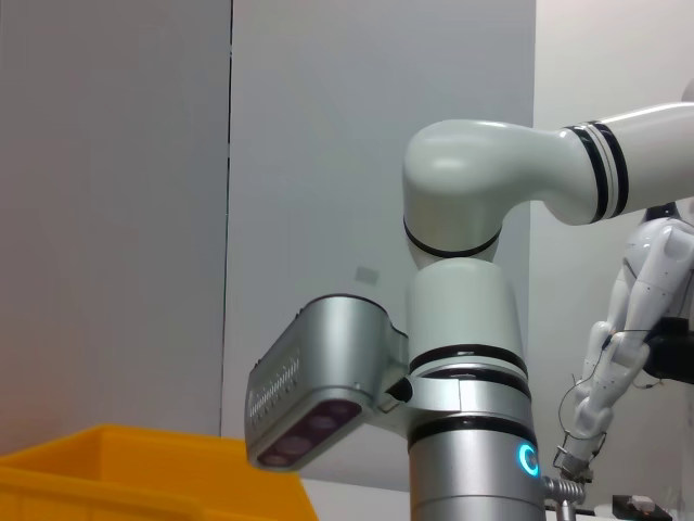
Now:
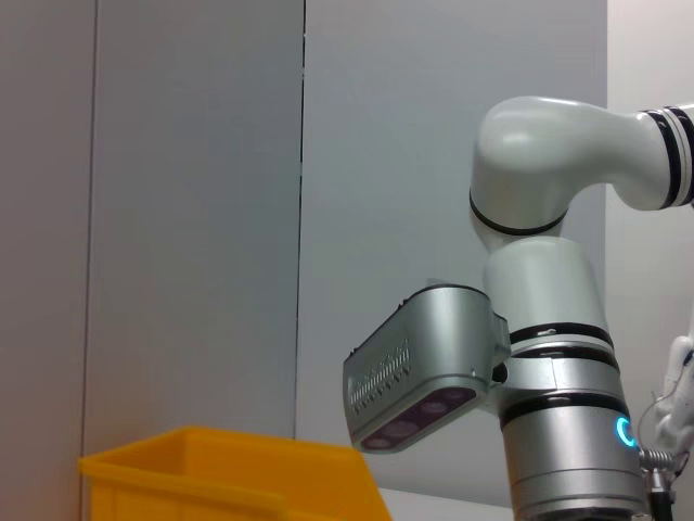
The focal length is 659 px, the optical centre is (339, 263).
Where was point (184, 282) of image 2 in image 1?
[101, 272]
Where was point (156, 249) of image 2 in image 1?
[68, 236]
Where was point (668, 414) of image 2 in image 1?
[587, 396]
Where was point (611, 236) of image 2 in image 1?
[535, 224]
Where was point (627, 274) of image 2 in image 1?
[550, 261]
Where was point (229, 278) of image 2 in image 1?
[150, 267]
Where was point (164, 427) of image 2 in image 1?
[78, 425]
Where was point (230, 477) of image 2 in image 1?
[149, 476]
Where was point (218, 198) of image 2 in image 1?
[138, 182]
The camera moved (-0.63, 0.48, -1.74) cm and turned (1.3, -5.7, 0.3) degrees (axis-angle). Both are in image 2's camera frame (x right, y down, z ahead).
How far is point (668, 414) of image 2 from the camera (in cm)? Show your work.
In image 1: (587, 396)
Lens distortion: small
Without the rotation = (587, 396) rotated by (-1.3, 5.7, -0.3) degrees = (667, 416)
Parallax in y = 416 - 414 = 2 px, too small to triangulate
Estimated depth ≈ 183.0 cm
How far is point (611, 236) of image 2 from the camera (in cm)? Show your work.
In image 1: (535, 224)
Lens distortion: small
Without the rotation = (535, 224) rotated by (-1.3, 5.7, -0.3) degrees = (608, 237)
Parallax in x = 608 - 611 = -3 px, too small to triangulate
Estimated depth ≈ 246.5 cm
